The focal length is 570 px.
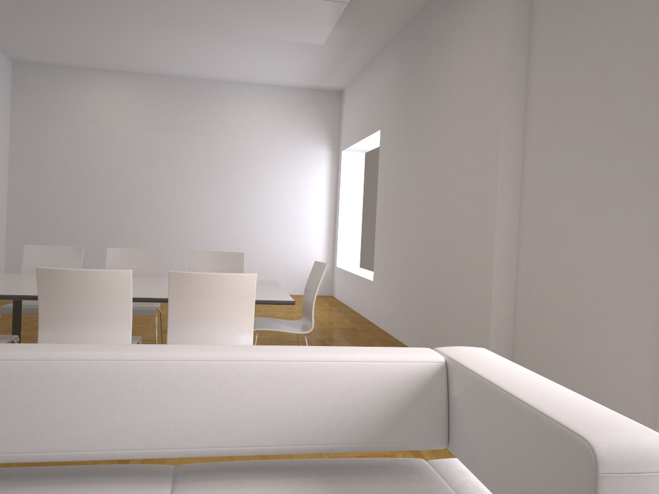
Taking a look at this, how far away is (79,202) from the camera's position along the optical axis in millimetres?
8997

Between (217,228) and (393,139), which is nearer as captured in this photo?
(393,139)

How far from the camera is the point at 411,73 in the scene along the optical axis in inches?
242

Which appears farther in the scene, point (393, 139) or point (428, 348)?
point (393, 139)

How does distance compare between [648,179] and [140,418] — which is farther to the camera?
[648,179]

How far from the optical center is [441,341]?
5.02 meters

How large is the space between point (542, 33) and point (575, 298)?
1845 mm

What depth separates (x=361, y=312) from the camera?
307 inches

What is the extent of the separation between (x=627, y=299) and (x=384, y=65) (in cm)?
493

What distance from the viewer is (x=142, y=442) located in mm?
1435

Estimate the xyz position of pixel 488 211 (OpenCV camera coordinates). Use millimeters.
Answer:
(1183, -176, 4236)

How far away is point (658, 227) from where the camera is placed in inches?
112

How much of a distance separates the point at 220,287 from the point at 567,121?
7.83 ft

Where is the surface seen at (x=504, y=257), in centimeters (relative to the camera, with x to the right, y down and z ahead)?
(127, 16, 414)

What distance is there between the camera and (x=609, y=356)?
3140 millimetres

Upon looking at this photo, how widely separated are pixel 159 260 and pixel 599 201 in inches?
138

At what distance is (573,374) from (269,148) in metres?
6.95

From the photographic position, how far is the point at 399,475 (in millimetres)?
1607

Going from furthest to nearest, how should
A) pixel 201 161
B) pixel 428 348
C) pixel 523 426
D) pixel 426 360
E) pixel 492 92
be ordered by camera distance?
pixel 201 161, pixel 492 92, pixel 428 348, pixel 426 360, pixel 523 426

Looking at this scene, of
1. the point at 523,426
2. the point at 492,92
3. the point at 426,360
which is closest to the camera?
the point at 523,426

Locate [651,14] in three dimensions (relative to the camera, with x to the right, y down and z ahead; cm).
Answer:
(166, -114, 294)

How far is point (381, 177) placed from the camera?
709cm

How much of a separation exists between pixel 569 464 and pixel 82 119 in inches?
366
